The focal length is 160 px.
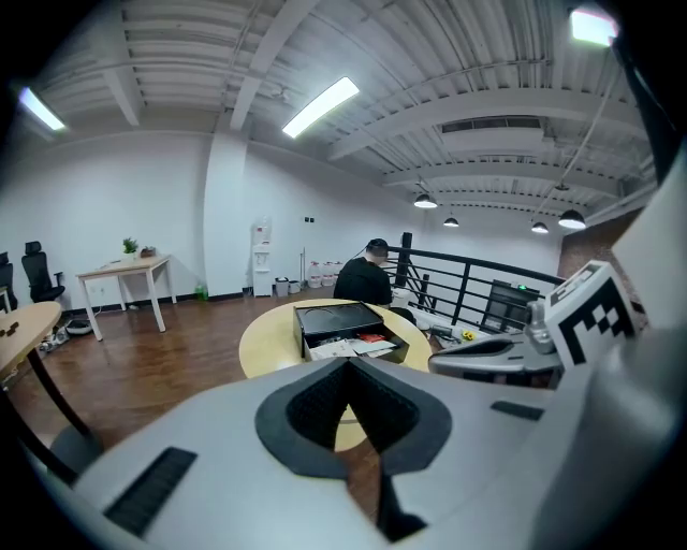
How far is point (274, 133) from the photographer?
2074mm

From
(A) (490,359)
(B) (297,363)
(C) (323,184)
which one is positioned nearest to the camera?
(A) (490,359)

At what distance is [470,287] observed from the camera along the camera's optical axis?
433.7 centimetres

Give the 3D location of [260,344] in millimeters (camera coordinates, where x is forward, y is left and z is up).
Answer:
(406, 243, -188)

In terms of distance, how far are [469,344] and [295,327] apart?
1.342ft

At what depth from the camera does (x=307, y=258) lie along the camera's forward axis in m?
3.133

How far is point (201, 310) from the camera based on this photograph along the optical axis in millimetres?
1736

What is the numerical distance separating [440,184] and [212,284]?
18.241ft

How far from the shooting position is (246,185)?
83.20 inches

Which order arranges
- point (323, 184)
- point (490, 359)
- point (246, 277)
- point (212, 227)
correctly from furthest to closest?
1. point (323, 184)
2. point (246, 277)
3. point (212, 227)
4. point (490, 359)

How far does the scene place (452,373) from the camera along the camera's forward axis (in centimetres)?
13.4

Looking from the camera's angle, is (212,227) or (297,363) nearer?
(297,363)

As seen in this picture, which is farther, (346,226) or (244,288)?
(346,226)

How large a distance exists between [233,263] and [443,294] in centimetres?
536.7

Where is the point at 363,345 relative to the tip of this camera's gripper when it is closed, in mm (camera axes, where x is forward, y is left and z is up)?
(286, -34, -121)

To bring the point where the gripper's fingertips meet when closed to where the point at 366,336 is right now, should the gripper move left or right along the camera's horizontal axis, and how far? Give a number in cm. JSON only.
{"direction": "right", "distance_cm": 4.6}

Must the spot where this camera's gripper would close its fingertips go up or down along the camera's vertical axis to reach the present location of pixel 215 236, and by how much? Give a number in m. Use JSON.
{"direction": "up", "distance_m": 0.626}

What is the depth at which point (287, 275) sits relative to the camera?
292.4cm

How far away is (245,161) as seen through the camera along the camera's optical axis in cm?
198.1

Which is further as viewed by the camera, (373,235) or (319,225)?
(373,235)

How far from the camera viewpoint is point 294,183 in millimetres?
2604

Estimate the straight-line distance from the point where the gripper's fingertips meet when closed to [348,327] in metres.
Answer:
0.319

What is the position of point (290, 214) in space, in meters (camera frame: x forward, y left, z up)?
(2.715, 1.011, 1.126)

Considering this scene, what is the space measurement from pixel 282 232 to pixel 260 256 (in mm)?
637

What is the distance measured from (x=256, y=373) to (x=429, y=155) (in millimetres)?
3944

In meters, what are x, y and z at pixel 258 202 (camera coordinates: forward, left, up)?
(2.310, 1.437, 1.211)

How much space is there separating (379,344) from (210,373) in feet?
4.424
